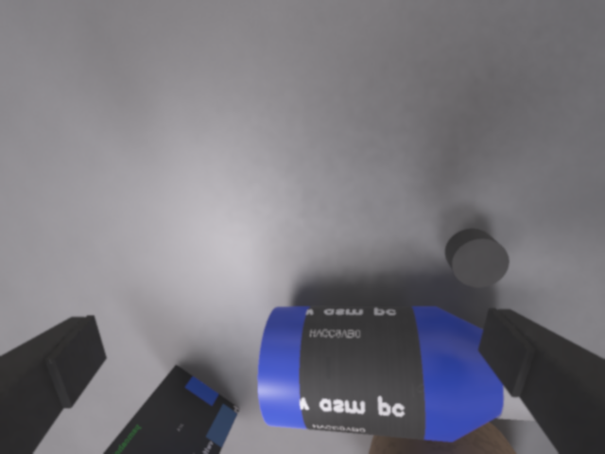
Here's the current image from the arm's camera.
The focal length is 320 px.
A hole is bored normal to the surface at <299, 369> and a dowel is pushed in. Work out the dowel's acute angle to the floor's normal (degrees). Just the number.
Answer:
34
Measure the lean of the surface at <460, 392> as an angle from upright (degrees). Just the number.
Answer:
55
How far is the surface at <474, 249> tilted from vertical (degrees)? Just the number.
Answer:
90
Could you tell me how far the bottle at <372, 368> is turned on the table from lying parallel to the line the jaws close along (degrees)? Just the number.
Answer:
6
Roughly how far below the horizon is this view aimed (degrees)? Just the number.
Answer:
70
